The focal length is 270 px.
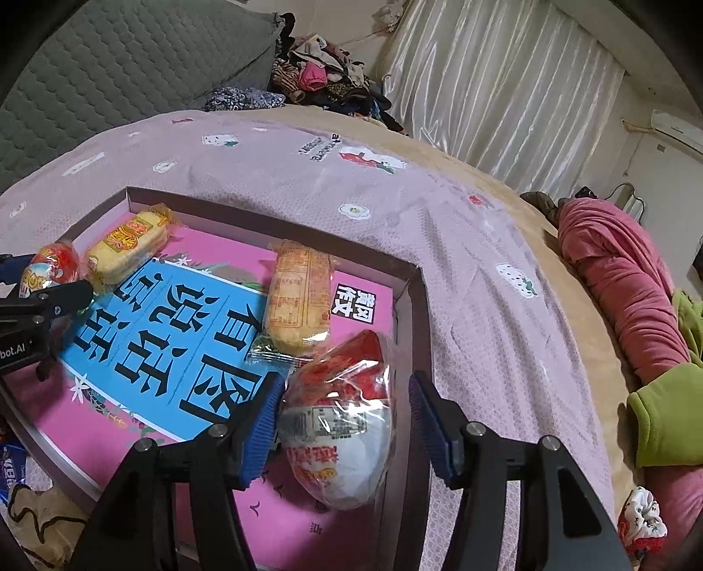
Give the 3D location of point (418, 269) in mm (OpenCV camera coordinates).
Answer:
(56, -31, 213)

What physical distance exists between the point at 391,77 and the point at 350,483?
245.6 cm

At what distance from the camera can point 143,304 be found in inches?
5.82

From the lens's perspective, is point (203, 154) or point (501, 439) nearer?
point (501, 439)

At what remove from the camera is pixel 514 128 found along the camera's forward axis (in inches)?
65.78

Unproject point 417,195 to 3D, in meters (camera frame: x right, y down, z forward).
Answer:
(0.109, -0.180, 0.399)

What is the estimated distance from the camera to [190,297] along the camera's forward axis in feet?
0.541

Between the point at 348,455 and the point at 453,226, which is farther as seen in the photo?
the point at 453,226

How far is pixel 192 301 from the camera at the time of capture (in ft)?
0.536

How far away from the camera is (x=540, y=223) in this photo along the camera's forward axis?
805 mm

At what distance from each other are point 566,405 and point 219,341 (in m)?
0.306

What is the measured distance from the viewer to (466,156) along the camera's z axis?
76.10 inches

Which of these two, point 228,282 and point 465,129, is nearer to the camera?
point 228,282

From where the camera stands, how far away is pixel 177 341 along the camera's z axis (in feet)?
0.462

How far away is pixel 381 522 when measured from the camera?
0.340 feet

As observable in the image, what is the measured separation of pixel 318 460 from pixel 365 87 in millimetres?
2016

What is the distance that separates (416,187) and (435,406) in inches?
17.33
